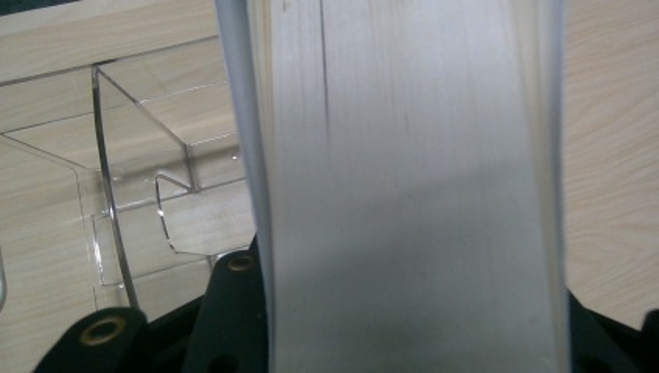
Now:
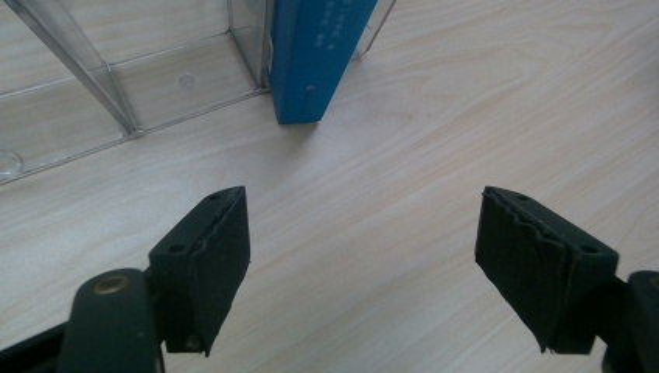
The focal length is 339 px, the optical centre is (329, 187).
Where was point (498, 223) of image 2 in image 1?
on the gripper
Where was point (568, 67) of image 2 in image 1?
[627, 272]
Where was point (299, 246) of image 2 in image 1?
out of view
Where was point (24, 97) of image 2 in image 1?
[156, 273]
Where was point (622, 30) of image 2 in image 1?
out of view
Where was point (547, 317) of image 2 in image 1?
on the gripper
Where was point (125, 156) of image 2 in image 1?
hidden
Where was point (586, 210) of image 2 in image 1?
out of view
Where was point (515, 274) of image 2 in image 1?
on the gripper
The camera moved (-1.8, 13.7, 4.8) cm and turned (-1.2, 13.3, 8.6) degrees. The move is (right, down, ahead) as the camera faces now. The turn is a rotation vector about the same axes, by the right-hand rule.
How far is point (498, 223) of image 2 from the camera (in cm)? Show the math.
In image 1: it moves with the camera, so can't triangulate
Depth ≈ 8.9 cm
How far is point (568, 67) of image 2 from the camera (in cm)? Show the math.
In image 1: (627, 272)
Lens distortion: small
Without the rotation = (627, 272) rotated by (1.2, -13.3, -8.6) degrees = (516, 219)
Parallax in y = 219 - 67 = 152 px
Pixels from centre = 219 - 187 = 32 px
Depth = (focal length × move down - pixels from centre × move ahead) / parallax = (339 × 13.7 - 32 × 4.8) / 152 = (4644.3 - 153.6) / 152 = 4490.7 / 152 = 29.5 cm
